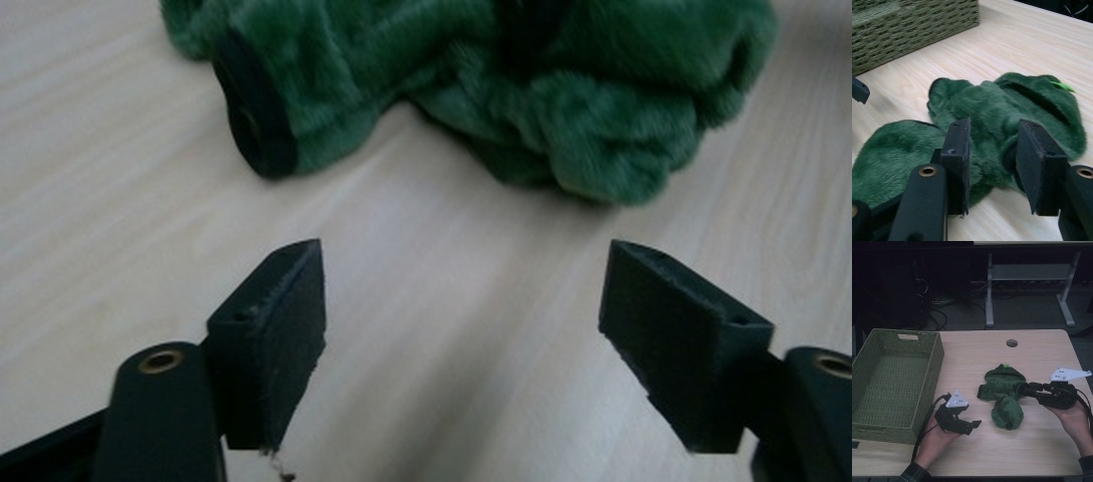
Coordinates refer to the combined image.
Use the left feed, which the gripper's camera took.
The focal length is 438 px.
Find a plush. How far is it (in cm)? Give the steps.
Position in the image: (561, 111)
Opposite edges: (227, 102), (743, 102)
Apparent size = 743 - 227 = 516 px
Real size ≈ 16.6 cm
Distance = focal length × real size / apparent size = 438 × 16.6 / 516 = 14.1 cm
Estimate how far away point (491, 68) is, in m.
0.16
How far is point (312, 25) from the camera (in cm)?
14.7
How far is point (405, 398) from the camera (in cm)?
12.9
